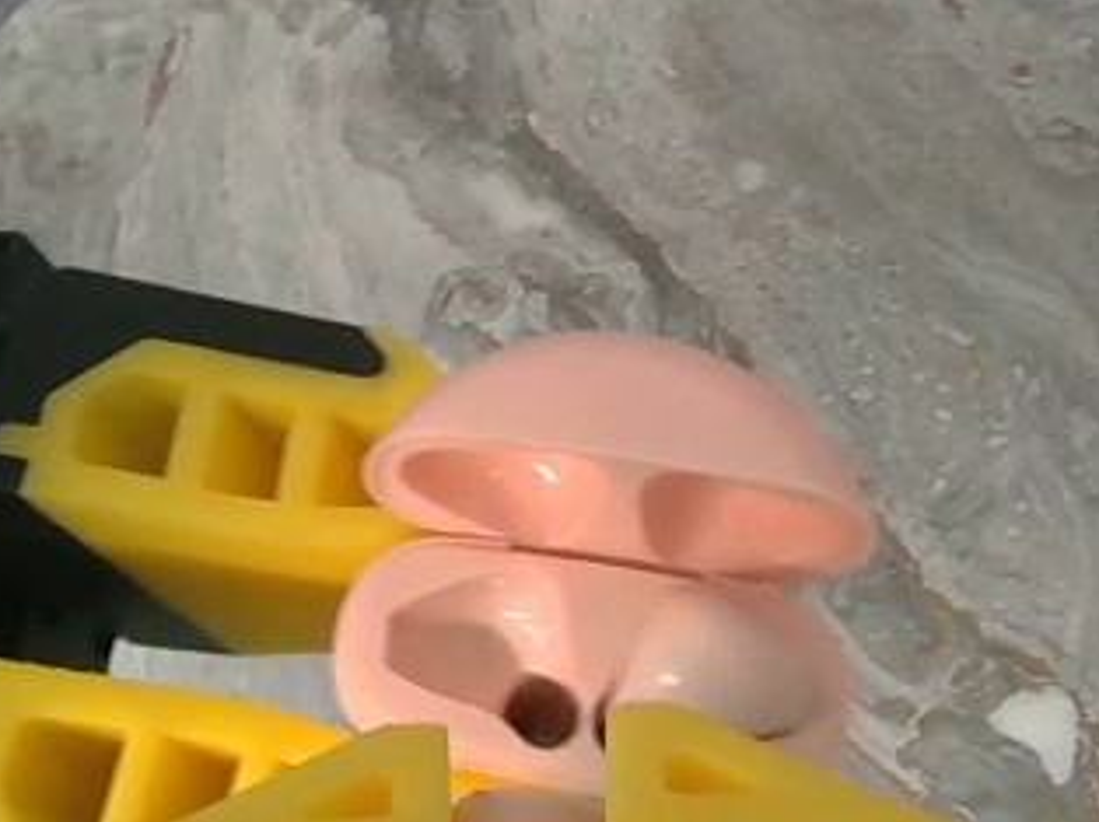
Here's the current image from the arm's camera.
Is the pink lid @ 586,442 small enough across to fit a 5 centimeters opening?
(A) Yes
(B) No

A

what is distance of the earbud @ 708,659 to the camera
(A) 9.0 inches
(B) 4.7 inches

B

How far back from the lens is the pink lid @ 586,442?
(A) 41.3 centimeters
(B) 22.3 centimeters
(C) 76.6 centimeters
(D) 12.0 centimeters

D

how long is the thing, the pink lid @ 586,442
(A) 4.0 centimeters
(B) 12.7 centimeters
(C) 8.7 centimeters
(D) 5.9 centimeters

A

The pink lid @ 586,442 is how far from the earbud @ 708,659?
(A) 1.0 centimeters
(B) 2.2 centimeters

B

